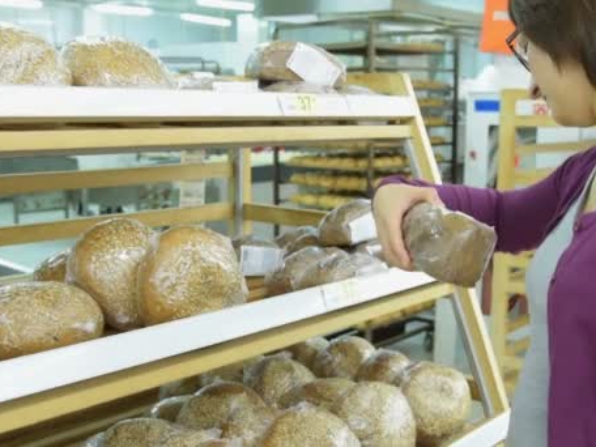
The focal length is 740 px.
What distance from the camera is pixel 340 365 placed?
6.19 ft

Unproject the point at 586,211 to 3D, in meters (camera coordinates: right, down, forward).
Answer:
(0.47, -0.02, 1.19)

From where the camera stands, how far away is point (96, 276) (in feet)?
4.40

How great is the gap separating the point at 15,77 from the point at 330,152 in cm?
489

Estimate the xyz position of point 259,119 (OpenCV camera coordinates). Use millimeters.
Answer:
(-73, -197, 1406)

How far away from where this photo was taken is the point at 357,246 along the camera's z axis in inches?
70.3

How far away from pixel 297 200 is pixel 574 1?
502cm

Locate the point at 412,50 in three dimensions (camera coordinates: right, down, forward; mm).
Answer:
(892, -1350, 5727)

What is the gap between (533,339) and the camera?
125 centimetres

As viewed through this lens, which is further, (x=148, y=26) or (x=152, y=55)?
(x=148, y=26)

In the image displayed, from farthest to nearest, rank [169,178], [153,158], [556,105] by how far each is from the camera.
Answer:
[153,158], [169,178], [556,105]

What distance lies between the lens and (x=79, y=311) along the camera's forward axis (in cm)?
121

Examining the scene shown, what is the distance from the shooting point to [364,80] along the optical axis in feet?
6.13

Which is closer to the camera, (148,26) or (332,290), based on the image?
(332,290)

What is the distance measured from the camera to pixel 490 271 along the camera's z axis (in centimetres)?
436

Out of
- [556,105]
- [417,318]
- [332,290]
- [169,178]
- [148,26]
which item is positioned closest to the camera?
[556,105]

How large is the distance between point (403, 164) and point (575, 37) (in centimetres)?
437

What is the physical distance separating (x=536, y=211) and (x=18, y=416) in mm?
1071

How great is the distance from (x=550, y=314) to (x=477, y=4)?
606cm

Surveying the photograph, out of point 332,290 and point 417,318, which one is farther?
point 417,318

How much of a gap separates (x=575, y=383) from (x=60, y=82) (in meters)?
0.95

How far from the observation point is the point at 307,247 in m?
1.72

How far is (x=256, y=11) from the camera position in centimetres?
587
